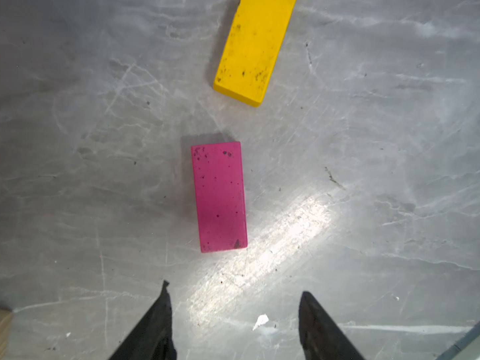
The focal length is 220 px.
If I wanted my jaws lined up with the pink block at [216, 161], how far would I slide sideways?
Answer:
left by 1.2 cm
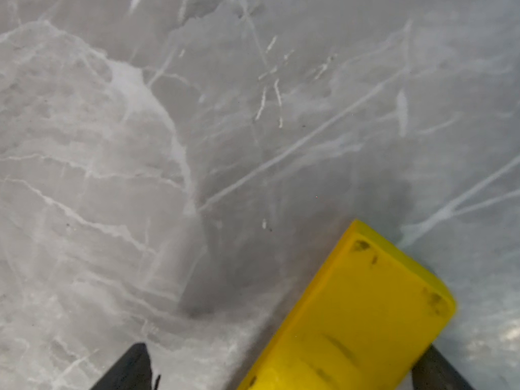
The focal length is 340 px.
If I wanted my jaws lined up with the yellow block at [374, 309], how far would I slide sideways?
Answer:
right by 2.2 cm
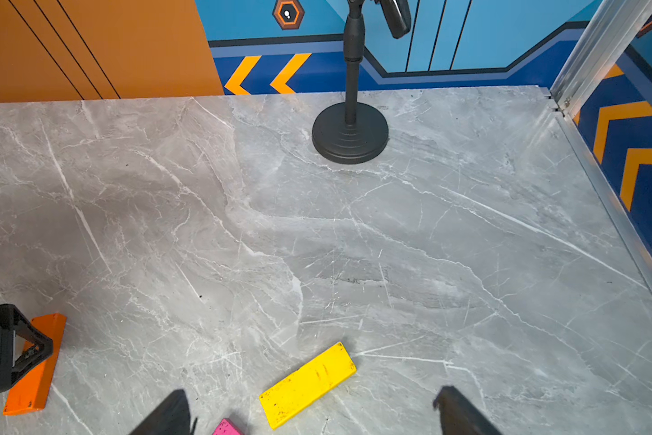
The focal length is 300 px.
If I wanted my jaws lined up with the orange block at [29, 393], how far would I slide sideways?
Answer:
left by 28.1 cm
